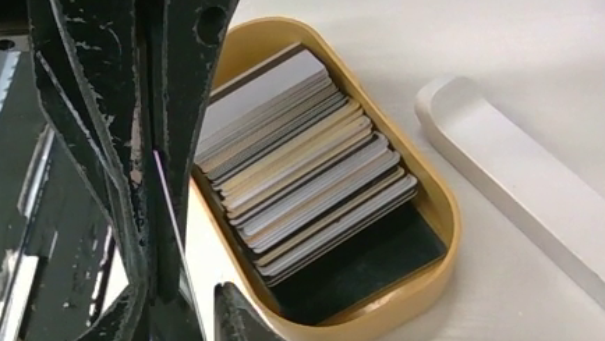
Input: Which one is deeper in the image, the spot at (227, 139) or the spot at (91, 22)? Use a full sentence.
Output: Given the spot at (91, 22) and the spot at (227, 139), the farther one from the lens is the spot at (227, 139).
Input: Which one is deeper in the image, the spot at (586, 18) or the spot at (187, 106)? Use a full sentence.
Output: Given the spot at (187, 106) and the spot at (586, 18), the farther one from the lens is the spot at (586, 18).
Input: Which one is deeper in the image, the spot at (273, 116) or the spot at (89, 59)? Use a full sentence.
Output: Given the spot at (89, 59) and the spot at (273, 116), the farther one from the lens is the spot at (273, 116).
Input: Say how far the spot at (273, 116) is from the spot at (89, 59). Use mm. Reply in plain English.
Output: Straight-line distance, the spot at (273, 116) to the spot at (89, 59): 206 mm.
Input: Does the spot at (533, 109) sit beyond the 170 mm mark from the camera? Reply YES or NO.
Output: YES.
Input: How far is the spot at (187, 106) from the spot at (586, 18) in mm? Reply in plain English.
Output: Straight-line distance, the spot at (187, 106) to the spot at (586, 18): 297 mm.
